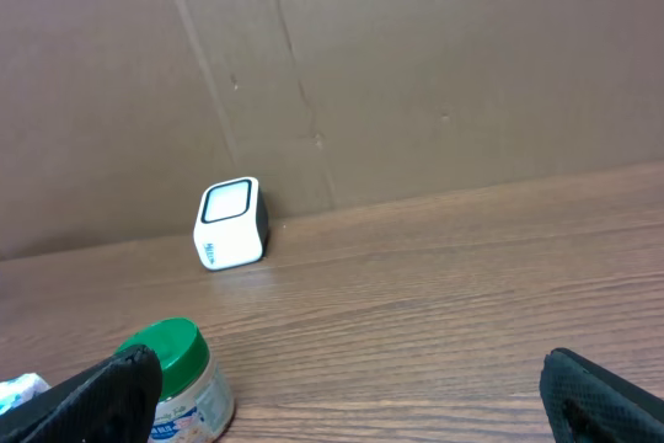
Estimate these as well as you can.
### Give me the fingertip distance to the green cap at [172, 337]. Report lengths in cm. Roughly is fine. Don't use digits.
twenty-five centimetres

